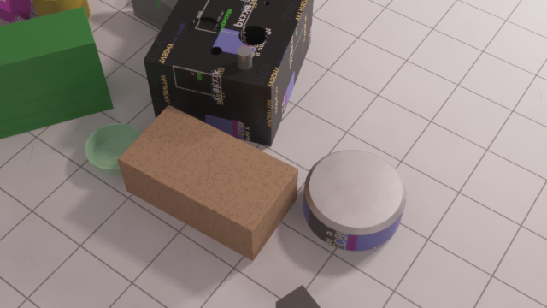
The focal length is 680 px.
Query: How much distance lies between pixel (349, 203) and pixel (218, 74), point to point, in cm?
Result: 16
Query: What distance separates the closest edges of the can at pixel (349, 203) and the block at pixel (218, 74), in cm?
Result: 6
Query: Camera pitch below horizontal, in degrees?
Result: 53
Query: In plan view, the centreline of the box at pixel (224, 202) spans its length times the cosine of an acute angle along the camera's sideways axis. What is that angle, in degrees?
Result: 31
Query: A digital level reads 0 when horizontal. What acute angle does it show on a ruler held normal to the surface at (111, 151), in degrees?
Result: 90
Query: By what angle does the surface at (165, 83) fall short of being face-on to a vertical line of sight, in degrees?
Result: 90
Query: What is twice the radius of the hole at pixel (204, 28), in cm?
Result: 3
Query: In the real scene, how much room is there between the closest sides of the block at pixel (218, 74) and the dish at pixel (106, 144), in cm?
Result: 3
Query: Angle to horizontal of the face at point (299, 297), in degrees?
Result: 0
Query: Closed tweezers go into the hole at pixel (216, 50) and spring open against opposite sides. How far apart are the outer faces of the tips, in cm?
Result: 1
